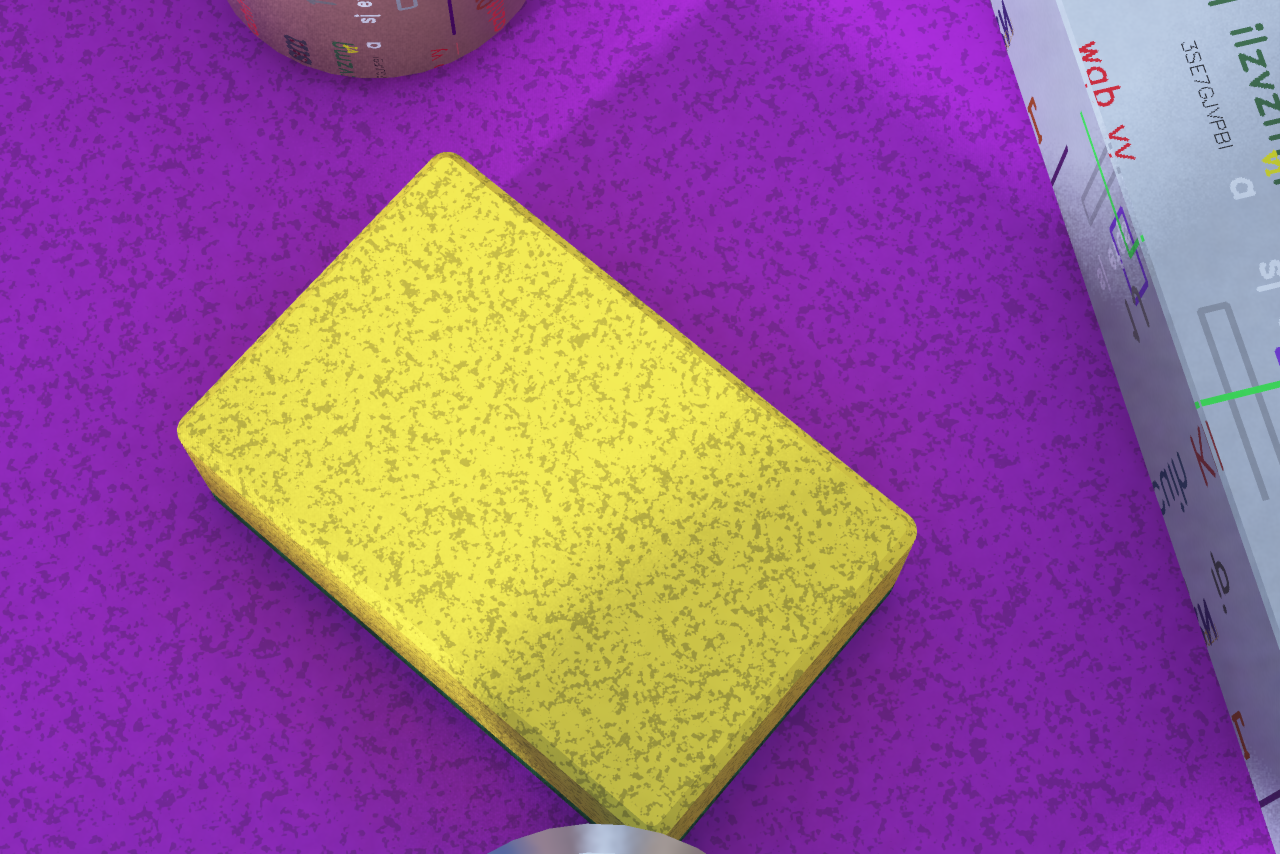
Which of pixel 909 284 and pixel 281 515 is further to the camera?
pixel 909 284

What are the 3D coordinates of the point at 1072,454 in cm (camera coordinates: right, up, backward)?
(8.1, -0.5, -43.3)

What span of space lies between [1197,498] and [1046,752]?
0.174 feet

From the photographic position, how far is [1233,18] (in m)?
0.416

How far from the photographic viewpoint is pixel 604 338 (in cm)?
39.8

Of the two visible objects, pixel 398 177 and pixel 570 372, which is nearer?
pixel 570 372

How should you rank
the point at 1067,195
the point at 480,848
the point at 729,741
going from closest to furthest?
the point at 729,741 → the point at 480,848 → the point at 1067,195

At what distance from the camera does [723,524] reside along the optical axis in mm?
388

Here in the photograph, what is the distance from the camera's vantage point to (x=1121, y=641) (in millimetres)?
422

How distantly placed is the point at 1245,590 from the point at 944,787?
0.064 m

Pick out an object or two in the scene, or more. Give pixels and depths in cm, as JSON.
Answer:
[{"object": "sponge", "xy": [548, 501], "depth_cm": 38.9}]

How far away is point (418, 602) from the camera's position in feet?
1.257

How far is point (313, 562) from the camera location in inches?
15.52

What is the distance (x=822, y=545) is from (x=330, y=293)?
0.312 ft

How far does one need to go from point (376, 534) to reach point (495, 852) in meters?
0.115

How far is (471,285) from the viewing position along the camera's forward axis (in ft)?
1.314

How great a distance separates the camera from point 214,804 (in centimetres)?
41.2

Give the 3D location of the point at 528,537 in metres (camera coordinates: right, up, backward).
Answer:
(-0.019, -0.018, -0.387)
